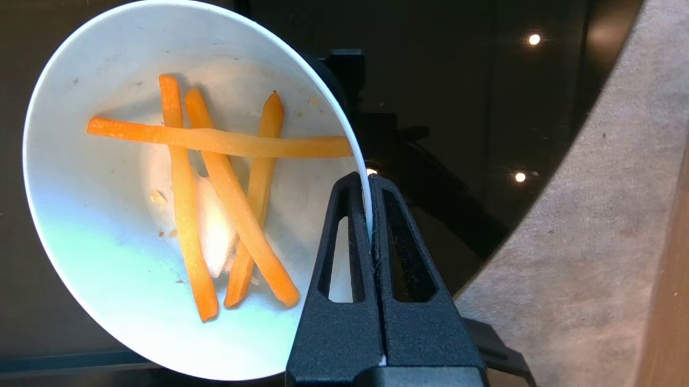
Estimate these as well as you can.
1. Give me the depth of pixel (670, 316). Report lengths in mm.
783
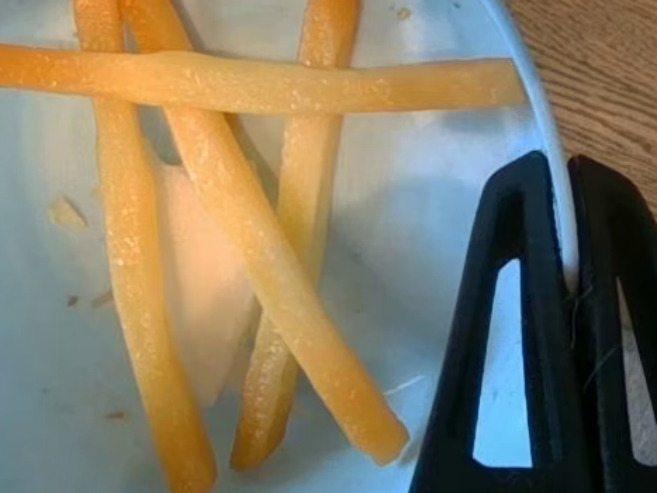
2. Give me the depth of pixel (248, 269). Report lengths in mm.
151
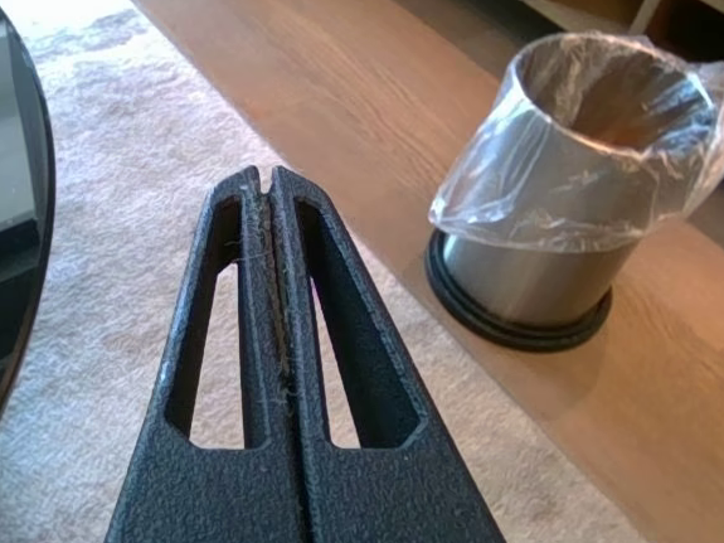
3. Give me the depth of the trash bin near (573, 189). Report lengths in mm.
834
